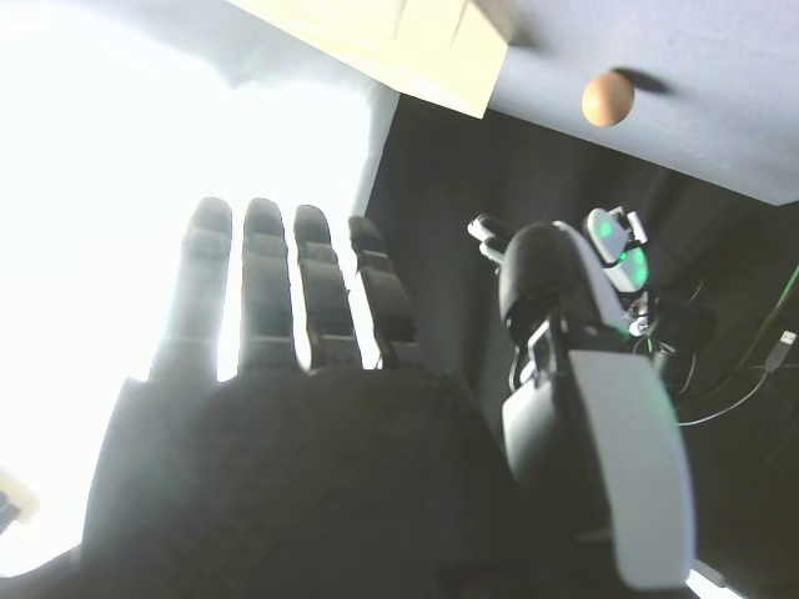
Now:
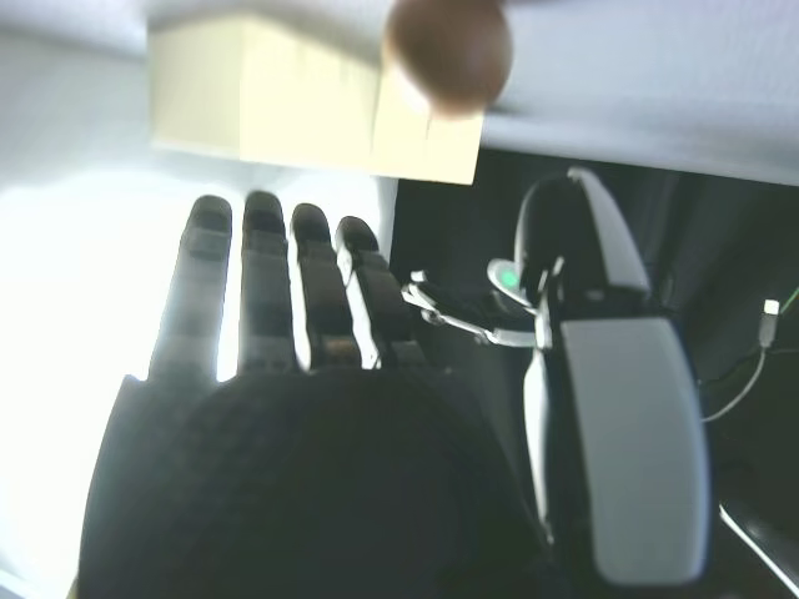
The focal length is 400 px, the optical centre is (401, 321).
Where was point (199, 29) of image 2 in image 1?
out of view
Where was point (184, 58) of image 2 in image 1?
out of view
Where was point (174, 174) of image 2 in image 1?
[154, 35]
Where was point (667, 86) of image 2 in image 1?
[729, 20]
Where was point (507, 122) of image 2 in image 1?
[528, 63]
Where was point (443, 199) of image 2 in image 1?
[435, 149]
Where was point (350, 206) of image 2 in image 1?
[339, 132]
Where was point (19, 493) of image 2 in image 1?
out of view
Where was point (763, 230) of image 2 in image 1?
[734, 239]
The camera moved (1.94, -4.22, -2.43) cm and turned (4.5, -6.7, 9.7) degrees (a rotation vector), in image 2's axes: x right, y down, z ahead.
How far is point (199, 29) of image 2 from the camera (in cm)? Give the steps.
Same point in image 1: out of view, so can't triangulate
Depth by eye: about 21.9 cm
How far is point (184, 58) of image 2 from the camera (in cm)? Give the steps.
Same point in image 1: out of view, so can't triangulate
Depth by eye: about 23.4 cm
